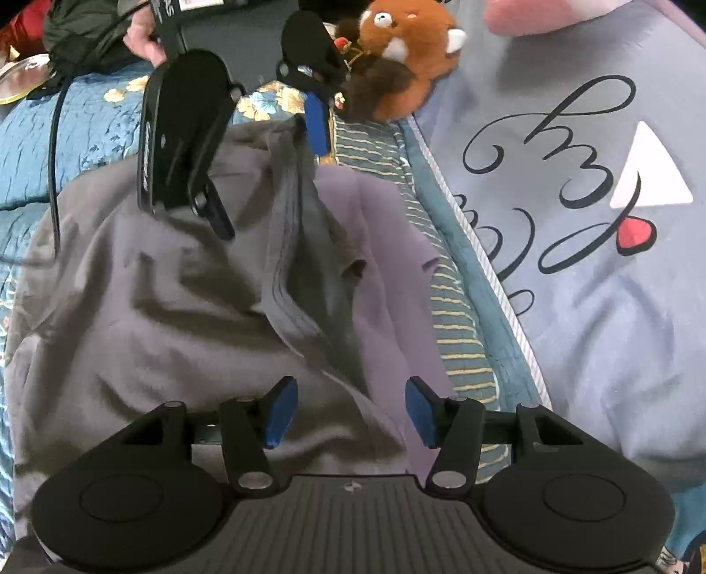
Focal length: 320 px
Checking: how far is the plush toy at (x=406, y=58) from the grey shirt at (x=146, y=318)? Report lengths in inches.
It's about 16.0 inches.

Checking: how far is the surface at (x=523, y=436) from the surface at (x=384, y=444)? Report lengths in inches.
It's about 4.5 inches.

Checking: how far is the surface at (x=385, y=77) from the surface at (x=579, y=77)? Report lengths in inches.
It's about 10.1 inches.

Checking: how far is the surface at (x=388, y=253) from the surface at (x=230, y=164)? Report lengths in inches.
It's about 6.2 inches.

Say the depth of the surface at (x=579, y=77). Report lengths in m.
Depth: 0.255 metres.

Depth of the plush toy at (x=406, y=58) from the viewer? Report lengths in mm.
I'd estimate 324 millimetres.

